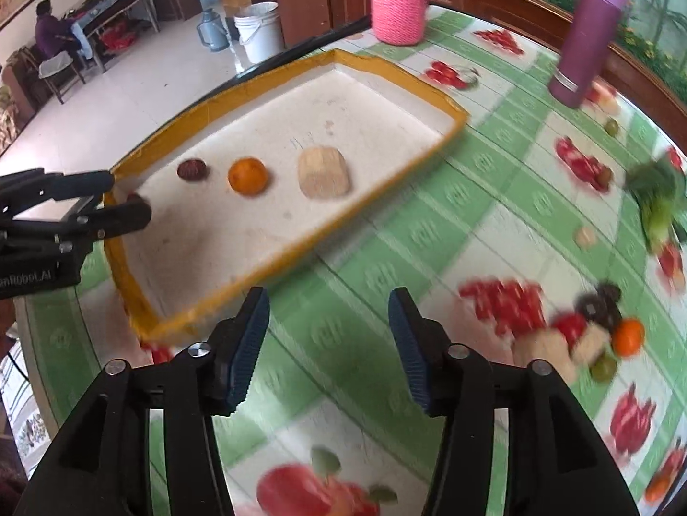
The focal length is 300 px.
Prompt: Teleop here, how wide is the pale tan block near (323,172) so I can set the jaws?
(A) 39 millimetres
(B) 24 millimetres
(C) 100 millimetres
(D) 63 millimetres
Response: (A) 39 millimetres

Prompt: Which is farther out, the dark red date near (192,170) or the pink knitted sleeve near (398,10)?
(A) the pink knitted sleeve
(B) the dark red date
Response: (A) the pink knitted sleeve

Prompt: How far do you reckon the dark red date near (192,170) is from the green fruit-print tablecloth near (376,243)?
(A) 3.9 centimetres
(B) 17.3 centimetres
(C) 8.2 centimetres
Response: (B) 17.3 centimetres

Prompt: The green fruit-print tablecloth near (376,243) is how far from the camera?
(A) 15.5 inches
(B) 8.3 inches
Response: (B) 8.3 inches

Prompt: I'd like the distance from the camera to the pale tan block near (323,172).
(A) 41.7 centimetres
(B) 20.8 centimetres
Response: (B) 20.8 centimetres

